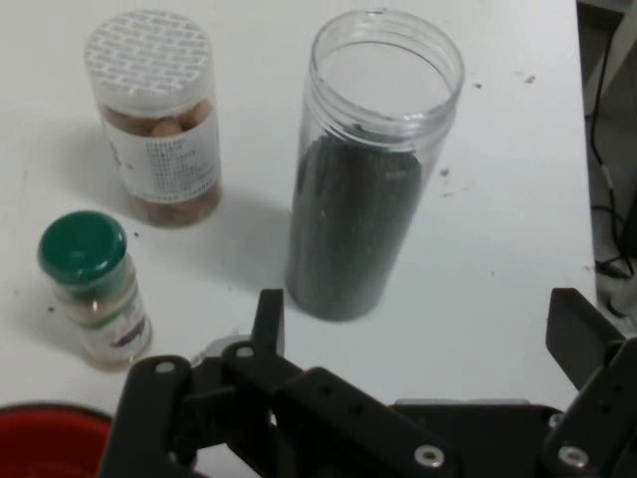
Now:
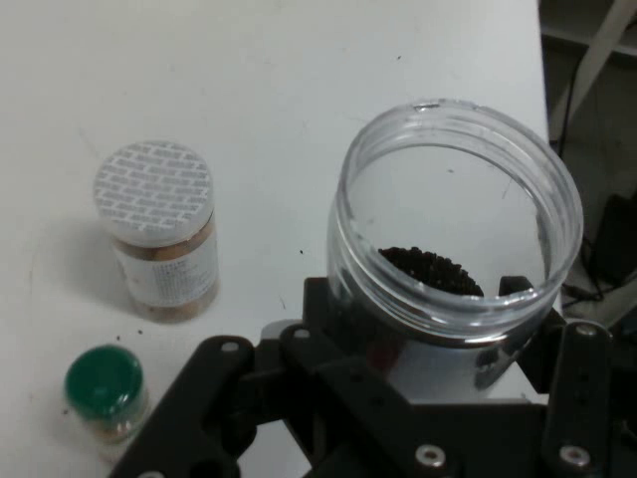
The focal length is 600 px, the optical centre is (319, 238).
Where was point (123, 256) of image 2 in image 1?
[115, 132]
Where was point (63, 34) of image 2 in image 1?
out of view
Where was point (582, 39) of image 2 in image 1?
[619, 7]
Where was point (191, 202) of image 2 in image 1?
[187, 70]
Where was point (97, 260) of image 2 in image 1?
[94, 162]
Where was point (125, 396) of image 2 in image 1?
[105, 263]
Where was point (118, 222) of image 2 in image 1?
[108, 84]
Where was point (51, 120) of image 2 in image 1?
[56, 27]
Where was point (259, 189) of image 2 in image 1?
[270, 102]
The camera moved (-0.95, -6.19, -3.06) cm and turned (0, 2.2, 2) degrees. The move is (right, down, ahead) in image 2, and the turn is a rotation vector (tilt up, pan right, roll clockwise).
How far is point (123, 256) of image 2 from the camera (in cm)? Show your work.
Match in image 1: (115, 132)
Lens distortion: small
With the camera's turn undone = (115, 132) rotated by (0, -2.2, -2) degrees = (85, 138)
Shift in y = 138 - 256 = -118 px
Pixels from centre = 138 - 238 = -100 px
Depth = (focal length × move down - pixels from centre × move ahead) / shift = (600 × (-6.19) - (-100) × (-3.06)) / (-118) = (-3714 - 306) / (-118) = -4020 / (-118) = 34.1 cm
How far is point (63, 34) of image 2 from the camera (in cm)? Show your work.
Match in image 1: out of view, so can't triangulate
Depth ≈ 55.1 cm
